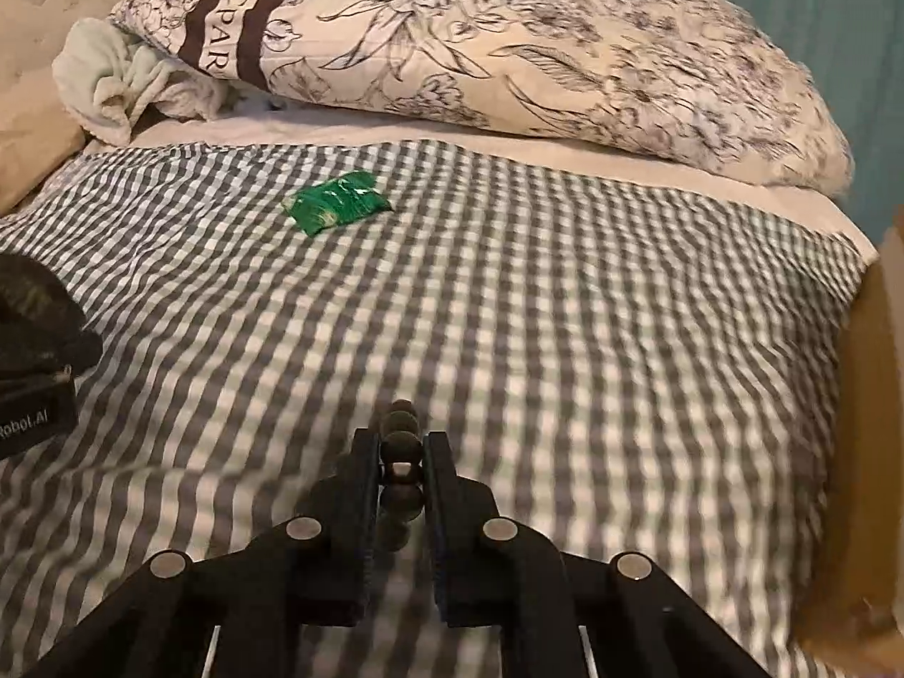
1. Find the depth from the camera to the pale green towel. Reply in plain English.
Seen from the camera, the pale green towel lies at a depth of 0.487 m.
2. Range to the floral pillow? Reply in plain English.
The depth of the floral pillow is 0.396 m.
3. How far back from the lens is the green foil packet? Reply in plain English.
Along the camera's viewing axis, the green foil packet is 0.342 m out.
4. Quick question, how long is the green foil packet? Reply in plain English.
The actual length of the green foil packet is close to 0.073 m.
